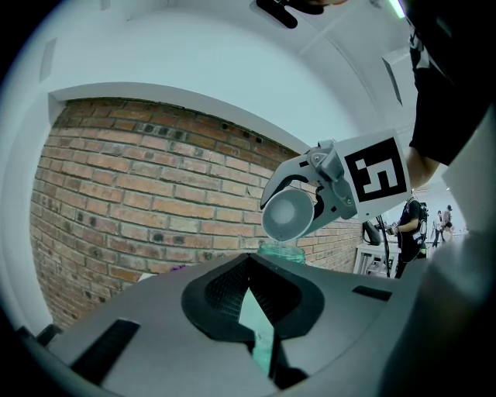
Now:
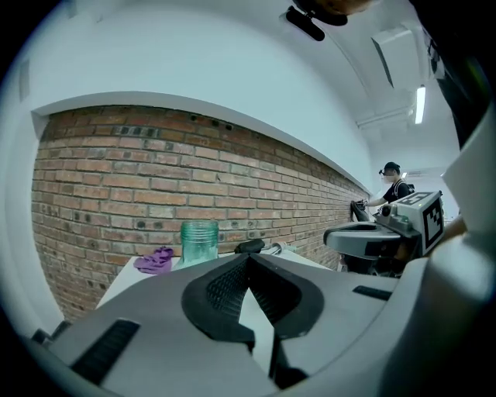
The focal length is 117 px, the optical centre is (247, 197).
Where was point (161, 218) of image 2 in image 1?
[183, 232]
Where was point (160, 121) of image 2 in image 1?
[190, 124]
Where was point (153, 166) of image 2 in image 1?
[178, 172]
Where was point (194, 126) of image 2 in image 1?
[226, 135]
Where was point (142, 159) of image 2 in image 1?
[166, 162]
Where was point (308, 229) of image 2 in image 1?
[327, 249]
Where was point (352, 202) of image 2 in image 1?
[364, 221]
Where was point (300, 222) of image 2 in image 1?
[321, 241]
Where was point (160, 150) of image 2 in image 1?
[187, 155]
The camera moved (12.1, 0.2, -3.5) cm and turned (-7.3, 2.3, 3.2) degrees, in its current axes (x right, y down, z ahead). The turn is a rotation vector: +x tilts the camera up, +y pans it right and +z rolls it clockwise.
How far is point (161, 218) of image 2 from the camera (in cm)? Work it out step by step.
Same point in image 1: (183, 232)
Lens distortion: too large to triangulate
Estimated depth ~ 43.7 cm
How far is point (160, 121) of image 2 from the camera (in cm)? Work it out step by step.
Same point in image 1: (190, 124)
Lens distortion: too large to triangulate
Estimated depth ~ 42.0 cm
